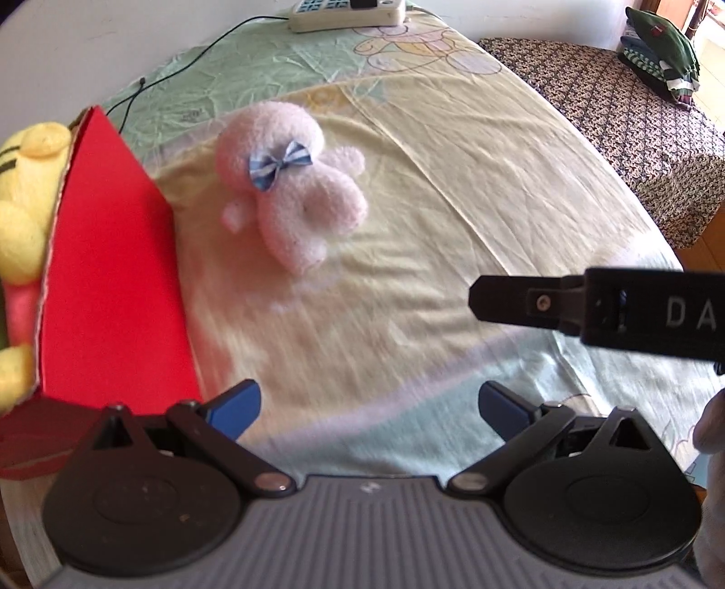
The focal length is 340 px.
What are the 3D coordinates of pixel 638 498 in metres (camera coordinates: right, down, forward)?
(0.052, 0.038, 0.044)

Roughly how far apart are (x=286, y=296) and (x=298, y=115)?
125 mm

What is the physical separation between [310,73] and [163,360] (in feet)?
1.110

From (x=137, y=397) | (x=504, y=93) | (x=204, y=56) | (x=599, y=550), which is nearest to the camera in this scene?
(x=599, y=550)

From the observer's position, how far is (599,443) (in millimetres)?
65

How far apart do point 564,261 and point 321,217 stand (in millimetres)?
174

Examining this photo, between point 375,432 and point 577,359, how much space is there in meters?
0.140

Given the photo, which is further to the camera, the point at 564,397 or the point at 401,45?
the point at 401,45

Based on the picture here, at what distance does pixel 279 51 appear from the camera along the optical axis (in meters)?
0.353

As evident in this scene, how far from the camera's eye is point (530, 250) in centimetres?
22.6

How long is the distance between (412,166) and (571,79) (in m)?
0.598

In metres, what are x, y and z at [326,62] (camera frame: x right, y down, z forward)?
(-0.059, -0.289, 0.332)

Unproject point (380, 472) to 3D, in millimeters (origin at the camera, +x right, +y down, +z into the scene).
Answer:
(3, 97, 181)

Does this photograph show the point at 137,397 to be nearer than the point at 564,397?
Yes

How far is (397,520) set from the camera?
51mm

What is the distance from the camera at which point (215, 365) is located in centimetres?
20.7

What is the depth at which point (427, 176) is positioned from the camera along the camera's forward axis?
0.254m

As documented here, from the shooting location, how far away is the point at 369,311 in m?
0.216

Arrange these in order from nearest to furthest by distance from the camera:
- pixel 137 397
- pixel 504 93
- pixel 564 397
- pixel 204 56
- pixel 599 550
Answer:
pixel 599 550
pixel 137 397
pixel 564 397
pixel 504 93
pixel 204 56

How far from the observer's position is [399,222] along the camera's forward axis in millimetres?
239

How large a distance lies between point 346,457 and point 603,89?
837 mm

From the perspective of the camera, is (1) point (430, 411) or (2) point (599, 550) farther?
(1) point (430, 411)

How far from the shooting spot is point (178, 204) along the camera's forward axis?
25.9 centimetres
